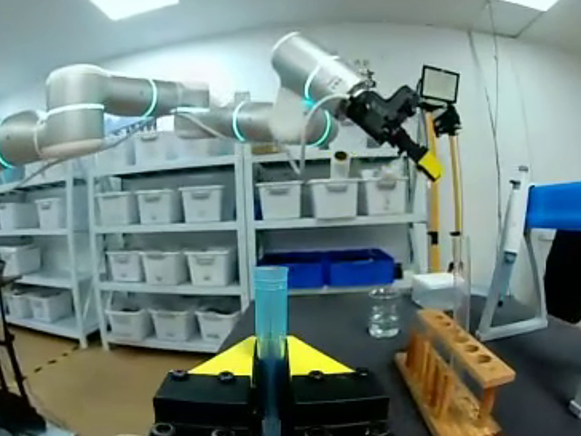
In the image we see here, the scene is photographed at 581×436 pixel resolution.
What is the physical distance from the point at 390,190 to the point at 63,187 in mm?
2804

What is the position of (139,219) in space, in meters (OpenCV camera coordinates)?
(-1.092, 0.011, 2.277)

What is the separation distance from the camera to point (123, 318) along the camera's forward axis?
6.995ft

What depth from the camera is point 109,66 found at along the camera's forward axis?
273.6 centimetres

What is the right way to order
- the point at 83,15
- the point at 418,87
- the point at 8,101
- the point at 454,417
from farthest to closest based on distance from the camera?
the point at 8,101, the point at 83,15, the point at 418,87, the point at 454,417

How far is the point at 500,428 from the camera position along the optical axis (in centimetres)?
26.0

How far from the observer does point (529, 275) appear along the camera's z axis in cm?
242.8

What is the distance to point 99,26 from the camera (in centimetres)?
217.0

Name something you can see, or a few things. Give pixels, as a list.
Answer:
- wooden rack (458, 380)
- glass beaker (382, 312)

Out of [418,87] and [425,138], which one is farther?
[425,138]

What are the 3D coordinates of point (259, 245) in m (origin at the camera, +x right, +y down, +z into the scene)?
(-0.227, 0.198, 2.458)

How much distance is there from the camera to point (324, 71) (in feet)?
1.81

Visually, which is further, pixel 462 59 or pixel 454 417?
pixel 462 59

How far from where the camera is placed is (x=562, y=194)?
0.36 m

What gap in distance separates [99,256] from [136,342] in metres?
0.83

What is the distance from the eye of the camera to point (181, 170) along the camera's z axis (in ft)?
7.53

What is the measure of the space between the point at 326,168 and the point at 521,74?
219.2 cm

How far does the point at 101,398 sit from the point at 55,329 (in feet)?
3.86
